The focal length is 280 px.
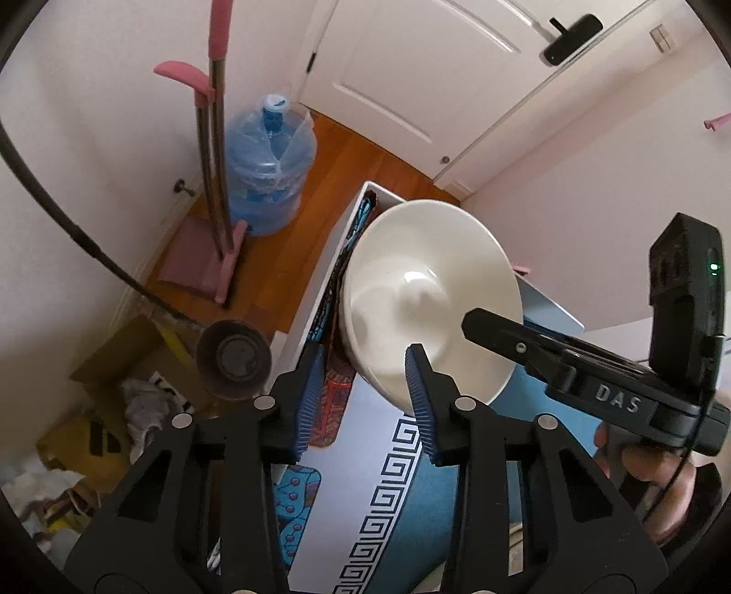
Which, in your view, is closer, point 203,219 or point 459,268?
point 459,268

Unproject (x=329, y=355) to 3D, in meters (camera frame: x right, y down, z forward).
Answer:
(-0.019, 0.037, 0.147)

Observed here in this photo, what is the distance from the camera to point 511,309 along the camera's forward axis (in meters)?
0.15

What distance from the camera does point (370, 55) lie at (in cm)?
73.7

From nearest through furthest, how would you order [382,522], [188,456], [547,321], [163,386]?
1. [188,456]
2. [382,522]
3. [547,321]
4. [163,386]

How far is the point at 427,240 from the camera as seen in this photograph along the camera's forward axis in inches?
5.73

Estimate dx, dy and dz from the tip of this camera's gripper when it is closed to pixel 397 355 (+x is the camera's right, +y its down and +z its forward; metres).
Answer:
(0.019, 0.003, 0.019)

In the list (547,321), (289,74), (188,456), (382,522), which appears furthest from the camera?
(289,74)

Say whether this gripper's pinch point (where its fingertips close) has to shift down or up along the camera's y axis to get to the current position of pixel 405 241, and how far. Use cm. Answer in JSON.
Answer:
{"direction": "up", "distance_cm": 5.8}

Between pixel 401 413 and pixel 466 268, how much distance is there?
9.6 cm

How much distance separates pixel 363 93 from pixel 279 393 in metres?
1.14

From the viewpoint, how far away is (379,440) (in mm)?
151

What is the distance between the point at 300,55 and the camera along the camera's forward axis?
76.2cm

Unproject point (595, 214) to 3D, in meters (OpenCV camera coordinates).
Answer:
(0.642, -0.197, 0.564)

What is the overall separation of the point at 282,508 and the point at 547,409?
0.821 feet

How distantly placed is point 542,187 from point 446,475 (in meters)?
1.00

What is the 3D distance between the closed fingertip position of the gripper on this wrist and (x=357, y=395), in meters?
0.04

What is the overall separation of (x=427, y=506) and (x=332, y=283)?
17.2 centimetres

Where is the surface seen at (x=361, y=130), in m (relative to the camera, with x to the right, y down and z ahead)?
(-0.010, -0.674, 1.089)

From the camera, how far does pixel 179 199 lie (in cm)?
66.8

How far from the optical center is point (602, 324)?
17.87 inches

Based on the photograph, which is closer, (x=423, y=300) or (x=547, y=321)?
(x=423, y=300)

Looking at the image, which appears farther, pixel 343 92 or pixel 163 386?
pixel 343 92

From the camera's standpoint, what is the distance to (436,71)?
0.74 m

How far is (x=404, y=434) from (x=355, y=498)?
52mm

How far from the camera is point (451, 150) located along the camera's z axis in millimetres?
1059

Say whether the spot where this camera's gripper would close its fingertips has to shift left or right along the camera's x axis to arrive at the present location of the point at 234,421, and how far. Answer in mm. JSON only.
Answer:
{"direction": "left", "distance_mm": 37}
